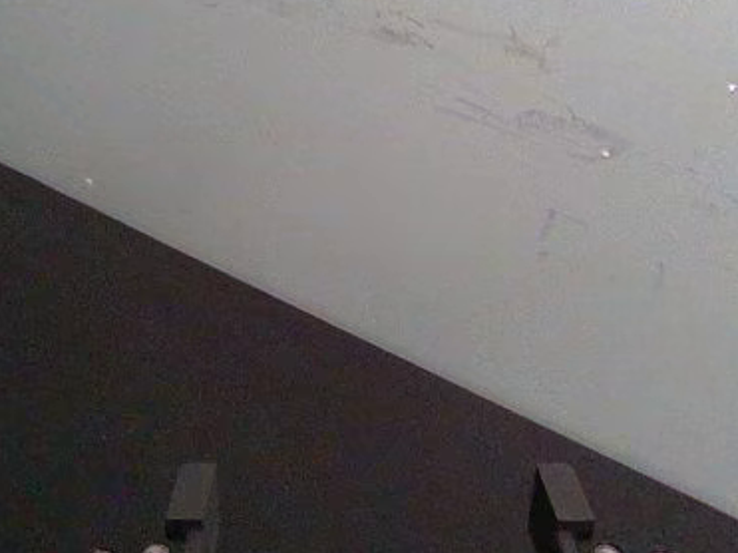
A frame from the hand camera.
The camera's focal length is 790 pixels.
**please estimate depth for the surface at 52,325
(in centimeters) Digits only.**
37.0

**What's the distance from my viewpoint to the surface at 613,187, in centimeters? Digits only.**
39.5

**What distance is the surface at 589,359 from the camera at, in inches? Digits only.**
17.1

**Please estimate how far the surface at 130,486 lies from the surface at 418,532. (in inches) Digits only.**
5.0

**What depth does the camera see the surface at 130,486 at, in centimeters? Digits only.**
31.8

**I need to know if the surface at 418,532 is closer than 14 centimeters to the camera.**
No.

